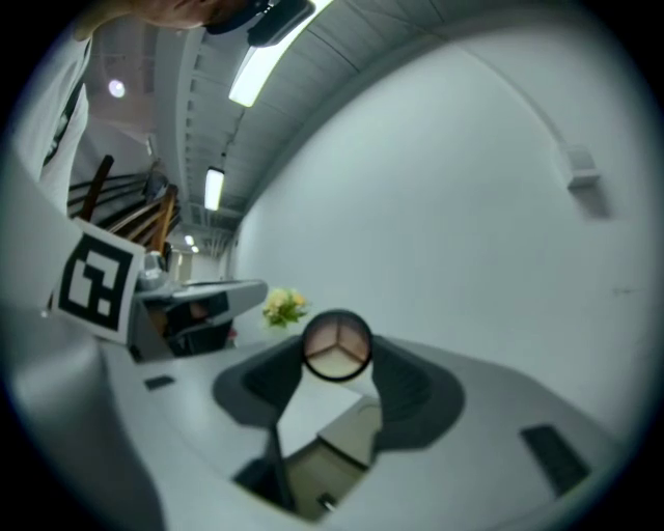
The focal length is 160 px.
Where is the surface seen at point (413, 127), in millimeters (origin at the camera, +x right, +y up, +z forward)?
(261, 458, 395)

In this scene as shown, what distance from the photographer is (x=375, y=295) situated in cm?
45.2

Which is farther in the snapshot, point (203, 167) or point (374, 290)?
point (203, 167)

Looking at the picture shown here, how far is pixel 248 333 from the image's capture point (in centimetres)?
151.6

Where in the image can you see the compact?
[336, 345]

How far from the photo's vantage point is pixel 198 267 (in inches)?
152.87

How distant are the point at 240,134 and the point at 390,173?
1.852 metres

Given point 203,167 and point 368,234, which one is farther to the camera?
point 203,167

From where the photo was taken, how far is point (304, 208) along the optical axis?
855 mm

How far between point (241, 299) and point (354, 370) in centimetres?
12.2

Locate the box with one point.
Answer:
(349,442)

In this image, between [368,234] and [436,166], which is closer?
[436,166]

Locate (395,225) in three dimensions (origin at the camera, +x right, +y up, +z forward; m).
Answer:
(0.172, 0.106, 0.428)

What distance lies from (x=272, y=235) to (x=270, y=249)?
0.366ft

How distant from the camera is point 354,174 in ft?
1.917

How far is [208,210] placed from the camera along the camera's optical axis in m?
2.656

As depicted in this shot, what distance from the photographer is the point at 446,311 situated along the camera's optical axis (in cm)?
30.2

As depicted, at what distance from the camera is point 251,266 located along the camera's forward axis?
5.344ft

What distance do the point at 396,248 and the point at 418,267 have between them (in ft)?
0.269
